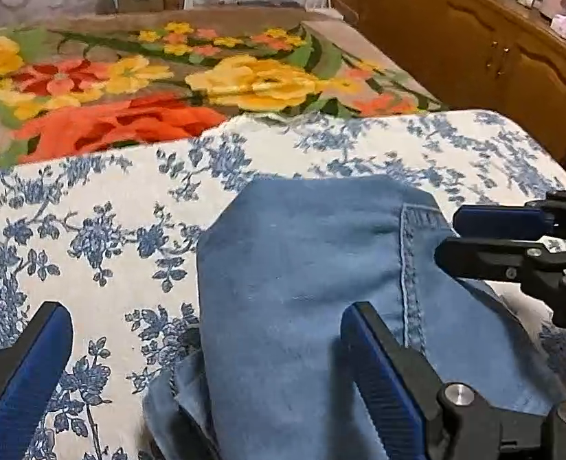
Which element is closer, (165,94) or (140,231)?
(140,231)

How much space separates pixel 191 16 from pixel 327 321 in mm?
1288

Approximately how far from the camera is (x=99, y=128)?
69.2 cm

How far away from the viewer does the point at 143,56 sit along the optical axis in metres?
0.937

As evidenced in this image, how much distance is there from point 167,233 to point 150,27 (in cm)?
104.1

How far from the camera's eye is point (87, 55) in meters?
0.900

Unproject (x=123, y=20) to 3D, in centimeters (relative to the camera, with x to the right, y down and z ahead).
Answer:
(-44.9, -61.4, 107.7)

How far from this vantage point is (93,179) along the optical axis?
26.0cm

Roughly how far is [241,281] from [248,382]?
26 mm

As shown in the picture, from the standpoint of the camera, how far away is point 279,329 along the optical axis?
10.3 cm

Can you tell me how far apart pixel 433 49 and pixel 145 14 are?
1.088m

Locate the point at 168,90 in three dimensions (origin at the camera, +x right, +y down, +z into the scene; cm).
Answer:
(-23.3, -29.2, 83.4)

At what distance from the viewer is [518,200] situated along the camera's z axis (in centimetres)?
33.9

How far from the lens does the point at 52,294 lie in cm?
19.8

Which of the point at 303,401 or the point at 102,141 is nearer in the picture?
the point at 303,401

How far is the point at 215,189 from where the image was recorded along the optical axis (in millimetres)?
277

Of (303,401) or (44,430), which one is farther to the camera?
(44,430)

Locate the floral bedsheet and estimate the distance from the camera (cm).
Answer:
(93,208), 24.4 cm
